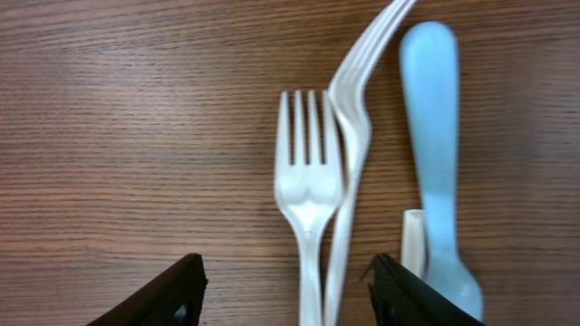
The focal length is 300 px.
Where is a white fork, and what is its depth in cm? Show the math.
Position in the image: (306, 181)
Opposite edges: (279, 208), (336, 208)
Size in pixels = 336 - 279 = 57 px
Real size ≈ 2.5 cm
Depth = focal length · real size / size in pixels = 300 · 2.5 / 57 = 13.2 cm
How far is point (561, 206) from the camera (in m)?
0.14
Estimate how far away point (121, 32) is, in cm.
12.8
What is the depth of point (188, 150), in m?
0.14
